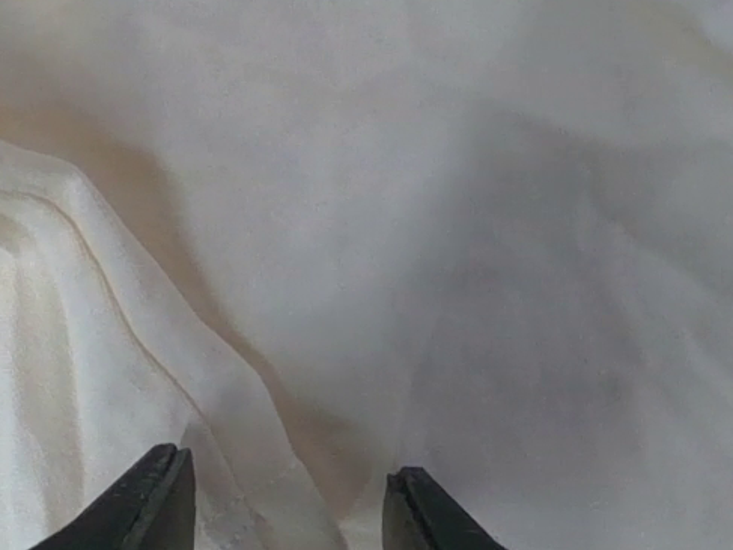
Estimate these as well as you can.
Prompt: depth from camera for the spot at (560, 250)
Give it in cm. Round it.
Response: 14 centimeters

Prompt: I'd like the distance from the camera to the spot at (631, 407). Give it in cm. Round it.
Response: 14 centimeters

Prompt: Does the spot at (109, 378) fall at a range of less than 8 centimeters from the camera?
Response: no

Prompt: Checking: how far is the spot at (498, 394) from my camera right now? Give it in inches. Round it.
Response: 6 inches

